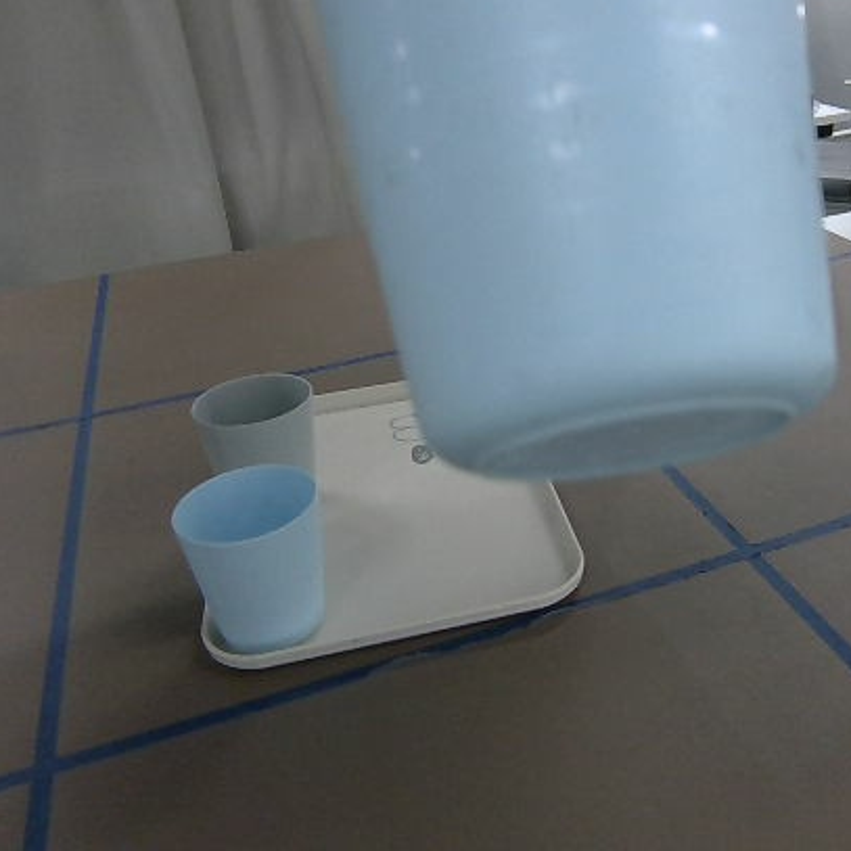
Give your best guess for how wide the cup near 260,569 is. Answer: Probably around 6.7 centimetres.
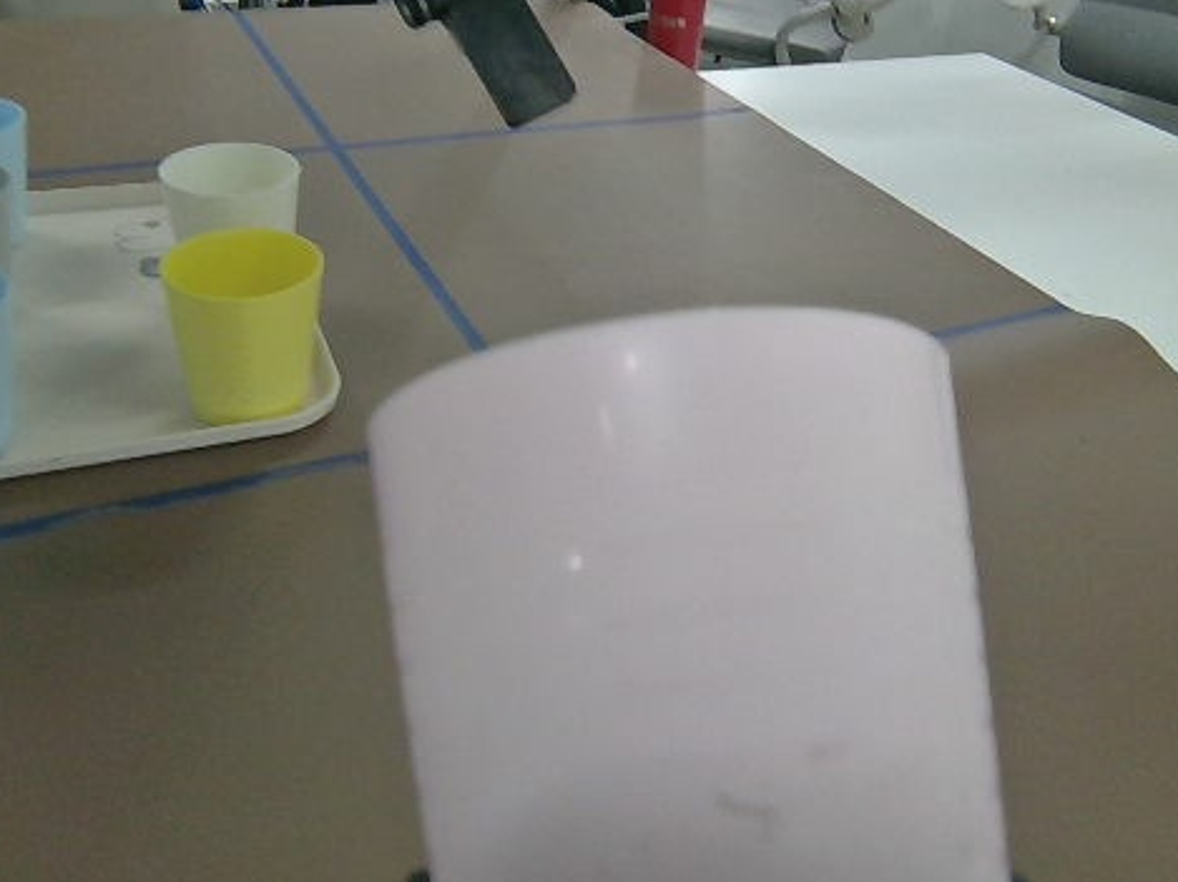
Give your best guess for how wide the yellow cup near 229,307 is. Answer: Probably around 6.6 centimetres.
